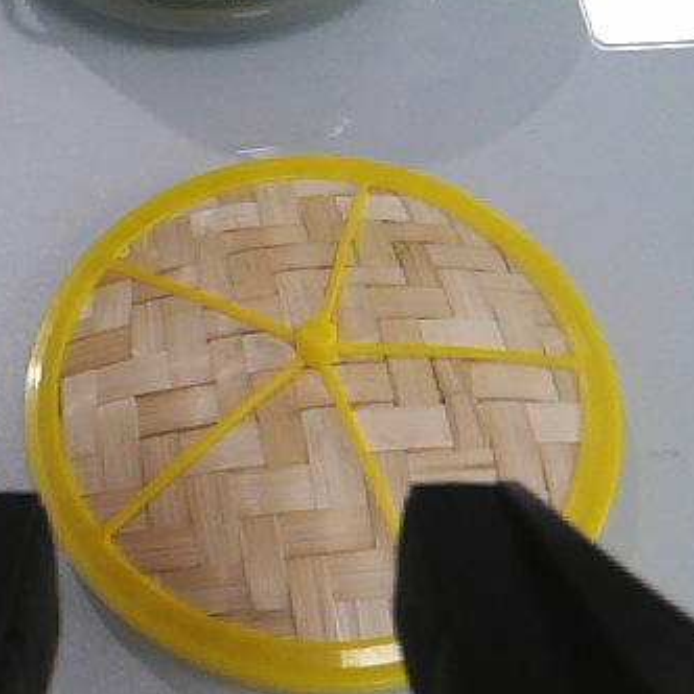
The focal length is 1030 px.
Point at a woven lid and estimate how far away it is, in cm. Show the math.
Position in the image: (302, 339)
Endpoints: (90, 584), (531, 243)
Apparent size = √((531 − 90)² + (584 − 243)²) = 557 px
Real size ≈ 22.1 cm
Distance = focal length × real size / apparent size = 1030 × 22.1 / 557 = 40.9 cm
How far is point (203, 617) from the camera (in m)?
0.341
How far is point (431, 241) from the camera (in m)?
0.416
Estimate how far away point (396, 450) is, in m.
0.356
